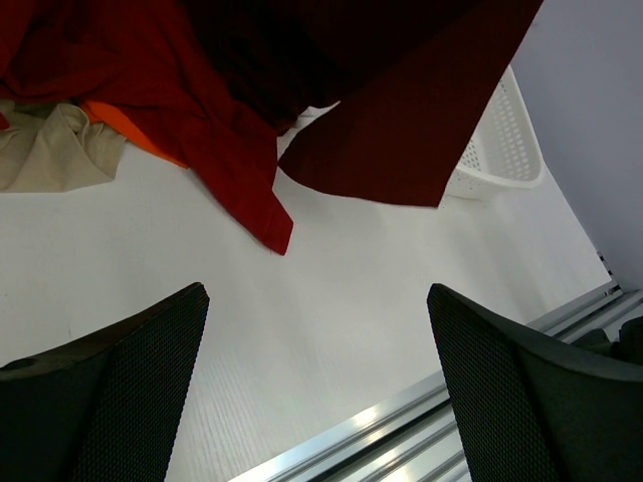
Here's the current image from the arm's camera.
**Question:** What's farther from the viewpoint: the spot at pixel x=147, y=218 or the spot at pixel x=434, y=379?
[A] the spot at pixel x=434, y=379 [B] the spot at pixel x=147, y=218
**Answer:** A

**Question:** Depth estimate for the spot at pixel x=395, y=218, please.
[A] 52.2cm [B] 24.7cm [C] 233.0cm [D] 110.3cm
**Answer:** A

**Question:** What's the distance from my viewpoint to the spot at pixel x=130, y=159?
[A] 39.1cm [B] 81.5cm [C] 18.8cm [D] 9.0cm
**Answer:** A

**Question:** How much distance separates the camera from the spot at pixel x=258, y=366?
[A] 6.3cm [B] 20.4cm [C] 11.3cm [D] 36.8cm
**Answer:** D

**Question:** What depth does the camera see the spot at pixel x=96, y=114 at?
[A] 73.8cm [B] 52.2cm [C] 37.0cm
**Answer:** C

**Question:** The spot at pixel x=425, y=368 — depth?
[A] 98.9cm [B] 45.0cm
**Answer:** B

